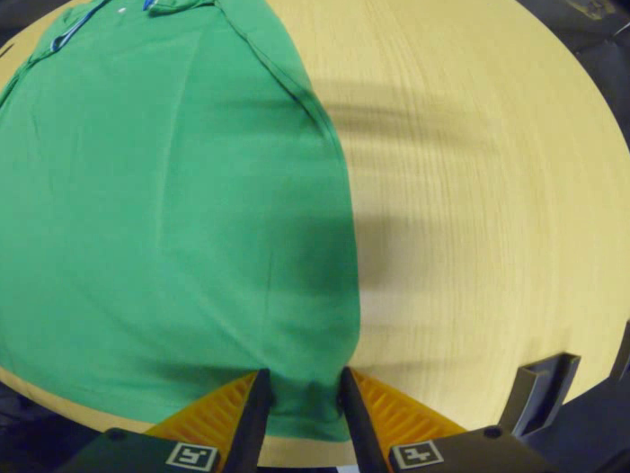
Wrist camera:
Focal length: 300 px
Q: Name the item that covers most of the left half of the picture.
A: A green shirt
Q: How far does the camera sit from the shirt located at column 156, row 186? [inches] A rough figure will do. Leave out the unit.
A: 5
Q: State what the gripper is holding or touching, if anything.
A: The gripper's fingers are at the bottom edge of the green fabric, but it isn't clear whether they are touching it.
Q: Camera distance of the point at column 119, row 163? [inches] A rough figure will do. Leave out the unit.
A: 5
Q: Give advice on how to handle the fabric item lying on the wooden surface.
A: Pinch it gently by an edge or corner and move it slowly so that it doesn't bunch up or wrinkle.
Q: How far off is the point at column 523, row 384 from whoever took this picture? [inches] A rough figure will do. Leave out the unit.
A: 5
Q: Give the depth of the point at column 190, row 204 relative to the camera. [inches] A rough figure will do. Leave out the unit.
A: 5
